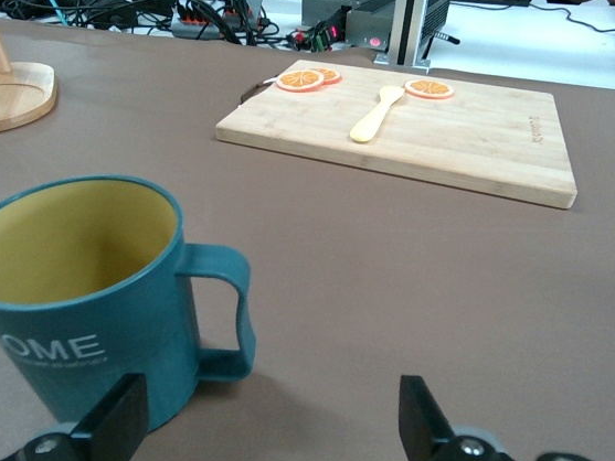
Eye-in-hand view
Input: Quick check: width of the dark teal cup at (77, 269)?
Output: A grasp on the dark teal cup at (77, 269) requires a jaw opening of about 0.078 metres.
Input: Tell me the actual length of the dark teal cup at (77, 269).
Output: Physically, the dark teal cup at (77, 269) is about 0.119 metres in length.
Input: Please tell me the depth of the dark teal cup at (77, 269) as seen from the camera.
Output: From the lens, the dark teal cup at (77, 269) is about 0.215 metres away.
